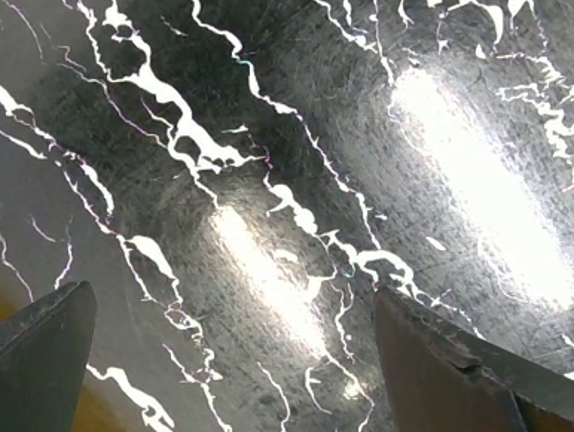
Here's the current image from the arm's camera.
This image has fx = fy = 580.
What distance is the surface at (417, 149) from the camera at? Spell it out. two hundred sixty-three millimetres
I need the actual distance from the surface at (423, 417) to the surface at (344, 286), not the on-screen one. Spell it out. one hundred sixty-six millimetres
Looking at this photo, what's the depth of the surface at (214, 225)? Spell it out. two hundred seventy-three millimetres
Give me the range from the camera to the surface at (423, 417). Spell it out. one hundred fourteen millimetres
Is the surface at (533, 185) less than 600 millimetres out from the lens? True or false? true
